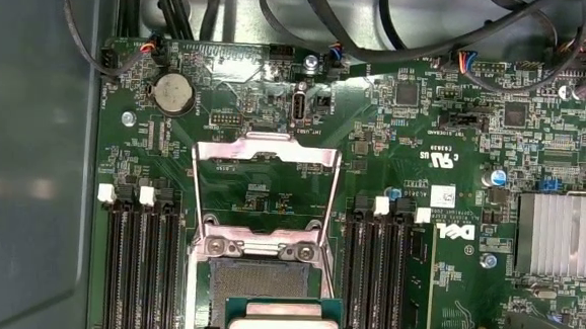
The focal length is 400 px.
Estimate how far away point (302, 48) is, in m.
0.214
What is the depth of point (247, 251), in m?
0.209
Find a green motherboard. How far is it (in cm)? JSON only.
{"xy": [429, 161], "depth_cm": 21.4}
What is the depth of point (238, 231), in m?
0.201
